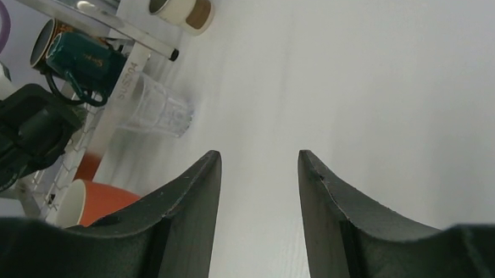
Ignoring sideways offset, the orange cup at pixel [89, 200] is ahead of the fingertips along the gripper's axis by 10 cm.
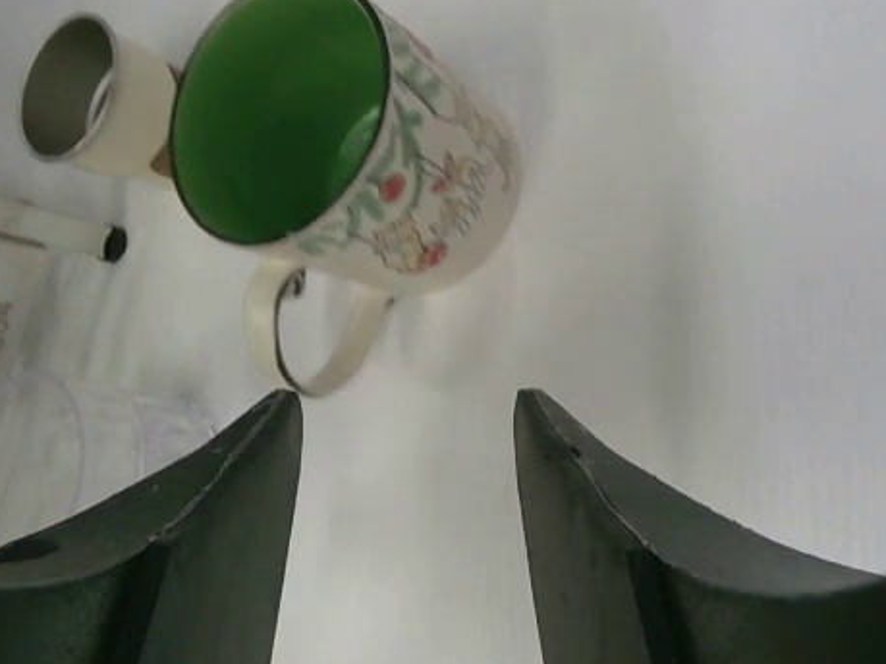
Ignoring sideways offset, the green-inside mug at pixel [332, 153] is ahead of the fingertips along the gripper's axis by 20 cm.
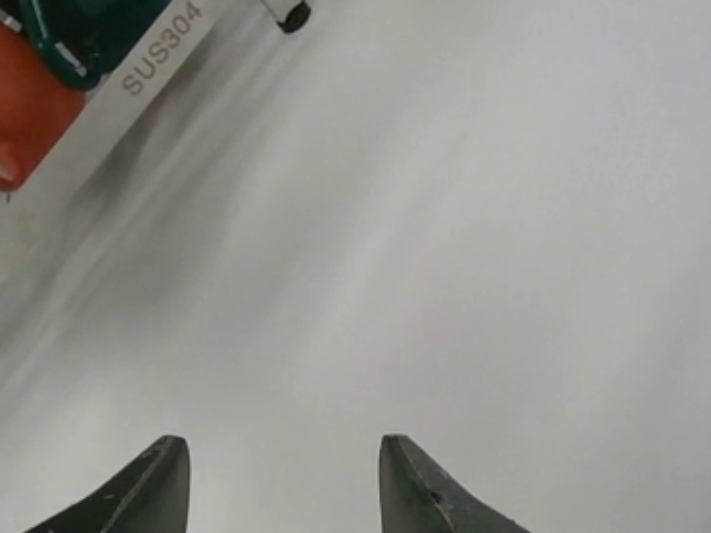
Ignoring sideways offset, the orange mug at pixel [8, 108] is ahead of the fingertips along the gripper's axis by 33 cm.
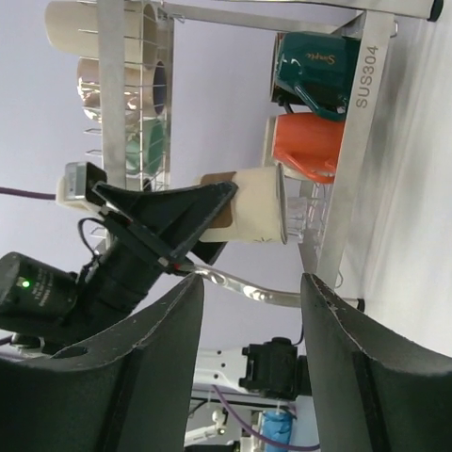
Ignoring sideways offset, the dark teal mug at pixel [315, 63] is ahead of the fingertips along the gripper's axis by 36 cm.
